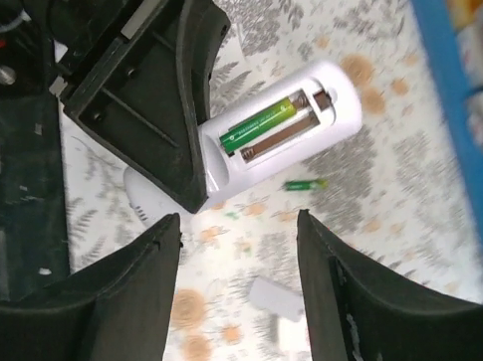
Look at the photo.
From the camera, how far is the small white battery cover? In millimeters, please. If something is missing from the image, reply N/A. Approximately 404 millimetres.
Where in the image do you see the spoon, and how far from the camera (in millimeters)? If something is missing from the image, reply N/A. N/A
